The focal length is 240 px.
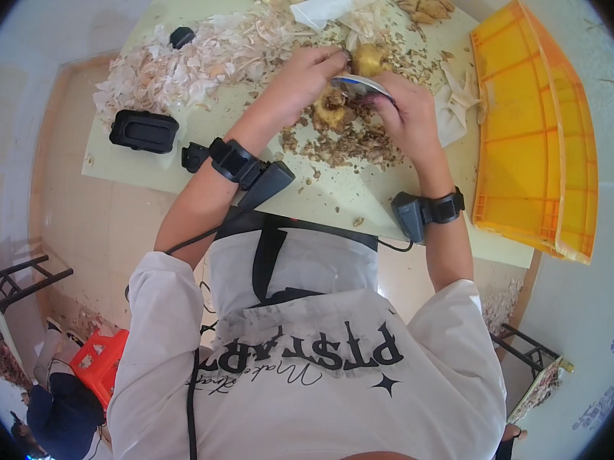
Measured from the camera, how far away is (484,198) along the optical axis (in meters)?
0.318

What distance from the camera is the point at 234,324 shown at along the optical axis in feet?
1.239

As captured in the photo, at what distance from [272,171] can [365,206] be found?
139 mm

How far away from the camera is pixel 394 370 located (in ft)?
0.729

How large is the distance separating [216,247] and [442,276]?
0.417m

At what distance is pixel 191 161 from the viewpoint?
0.910ft

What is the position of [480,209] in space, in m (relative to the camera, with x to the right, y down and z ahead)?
(0.299, -0.033, 0.326)

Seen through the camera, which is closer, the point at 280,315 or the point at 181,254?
the point at 181,254

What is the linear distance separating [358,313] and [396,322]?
0.074m

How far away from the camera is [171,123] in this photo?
9.99 inches

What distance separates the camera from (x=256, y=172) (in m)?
0.250

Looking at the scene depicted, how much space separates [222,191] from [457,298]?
326 mm

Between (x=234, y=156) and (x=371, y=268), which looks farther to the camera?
(x=371, y=268)

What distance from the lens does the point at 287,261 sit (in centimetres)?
42.6

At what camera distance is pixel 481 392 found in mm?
142

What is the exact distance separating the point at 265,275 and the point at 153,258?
0.660ft

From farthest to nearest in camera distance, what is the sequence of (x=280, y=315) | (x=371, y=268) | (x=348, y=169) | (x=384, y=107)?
1. (x=371, y=268)
2. (x=280, y=315)
3. (x=348, y=169)
4. (x=384, y=107)

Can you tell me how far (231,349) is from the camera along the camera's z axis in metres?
0.257

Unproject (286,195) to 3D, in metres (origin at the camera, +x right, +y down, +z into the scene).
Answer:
(-0.026, -0.044, 0.300)

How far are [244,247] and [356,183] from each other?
24.8cm

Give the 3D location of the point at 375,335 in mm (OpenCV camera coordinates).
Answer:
(93, 142, 287)

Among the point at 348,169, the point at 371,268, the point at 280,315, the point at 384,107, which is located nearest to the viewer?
the point at 384,107

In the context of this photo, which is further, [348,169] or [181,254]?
[348,169]
